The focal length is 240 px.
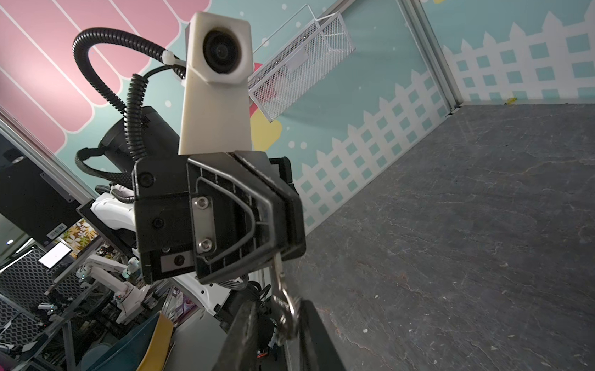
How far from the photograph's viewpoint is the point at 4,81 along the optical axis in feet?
1.745

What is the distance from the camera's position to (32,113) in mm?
562

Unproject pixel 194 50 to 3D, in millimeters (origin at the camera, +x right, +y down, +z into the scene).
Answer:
(-56, -69, 125)

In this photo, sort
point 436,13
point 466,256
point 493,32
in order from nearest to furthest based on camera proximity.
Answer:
point 466,256, point 493,32, point 436,13

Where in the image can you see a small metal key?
(278, 273)

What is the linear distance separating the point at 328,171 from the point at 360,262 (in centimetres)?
32.2

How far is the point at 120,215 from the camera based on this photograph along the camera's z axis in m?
0.351

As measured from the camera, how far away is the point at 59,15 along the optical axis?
524 mm

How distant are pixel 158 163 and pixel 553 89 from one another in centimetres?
77.2

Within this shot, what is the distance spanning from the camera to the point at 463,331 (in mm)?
335

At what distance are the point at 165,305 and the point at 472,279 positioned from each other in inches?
43.02

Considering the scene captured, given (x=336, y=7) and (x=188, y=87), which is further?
(x=336, y=7)

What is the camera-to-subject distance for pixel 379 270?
1.585ft

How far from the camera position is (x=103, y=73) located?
577 mm

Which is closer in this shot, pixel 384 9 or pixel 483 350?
pixel 483 350

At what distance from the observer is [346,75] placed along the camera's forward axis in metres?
0.709

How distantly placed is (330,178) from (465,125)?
0.374 m

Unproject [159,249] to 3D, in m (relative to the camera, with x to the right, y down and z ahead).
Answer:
(-0.079, 0.034, 0.130)
